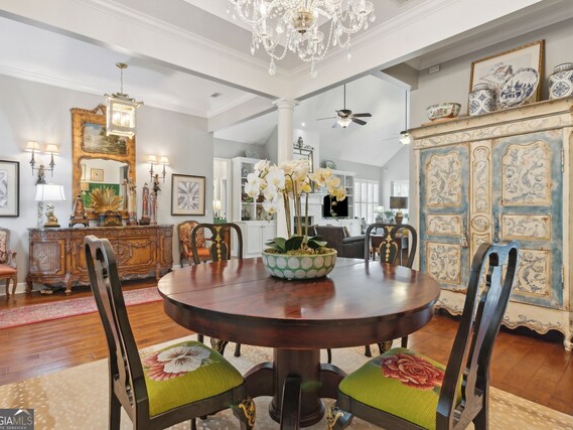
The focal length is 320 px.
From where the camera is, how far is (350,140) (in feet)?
31.9

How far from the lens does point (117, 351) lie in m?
1.12

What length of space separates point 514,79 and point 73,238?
5.31 metres

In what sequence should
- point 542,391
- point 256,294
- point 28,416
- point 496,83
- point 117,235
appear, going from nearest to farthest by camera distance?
point 256,294 → point 28,416 → point 542,391 → point 496,83 → point 117,235

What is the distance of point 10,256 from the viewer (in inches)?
160

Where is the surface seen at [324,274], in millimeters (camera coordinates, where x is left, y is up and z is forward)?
(-185, -286, 1558)

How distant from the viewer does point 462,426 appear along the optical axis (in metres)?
1.01

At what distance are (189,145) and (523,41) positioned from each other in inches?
196

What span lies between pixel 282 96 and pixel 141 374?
3688mm

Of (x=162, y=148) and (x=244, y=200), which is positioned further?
(x=244, y=200)

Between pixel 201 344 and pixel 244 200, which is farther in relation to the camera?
pixel 244 200

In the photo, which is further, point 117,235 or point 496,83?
point 117,235

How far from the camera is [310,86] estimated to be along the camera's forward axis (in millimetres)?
3882

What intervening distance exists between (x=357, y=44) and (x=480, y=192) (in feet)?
6.27

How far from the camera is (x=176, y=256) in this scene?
18.9 feet

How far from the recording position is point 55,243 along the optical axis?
417 centimetres

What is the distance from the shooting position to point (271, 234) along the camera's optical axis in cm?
805

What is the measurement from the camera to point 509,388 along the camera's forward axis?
1964mm

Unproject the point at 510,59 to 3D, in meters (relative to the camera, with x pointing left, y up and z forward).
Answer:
(-2.24, 1.55, 3.20)

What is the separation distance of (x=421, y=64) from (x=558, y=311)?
3005 mm

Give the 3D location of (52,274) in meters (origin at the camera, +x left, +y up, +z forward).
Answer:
(2.97, -0.75, 4.16)

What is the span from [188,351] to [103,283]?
512 millimetres

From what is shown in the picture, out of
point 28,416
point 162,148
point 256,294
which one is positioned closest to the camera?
point 256,294
